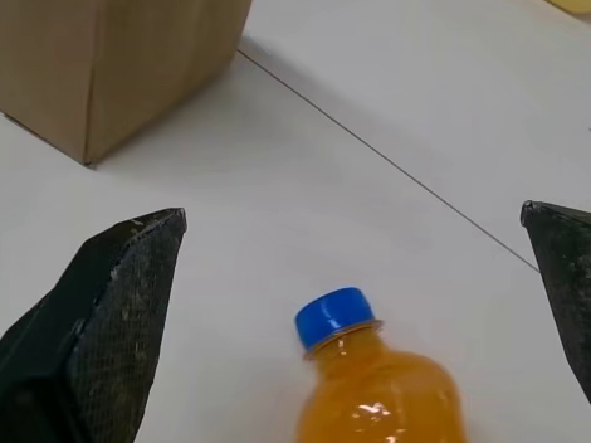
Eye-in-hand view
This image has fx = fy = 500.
Along its longest axis, how long is the blue cap (cm)?
=> 2.6
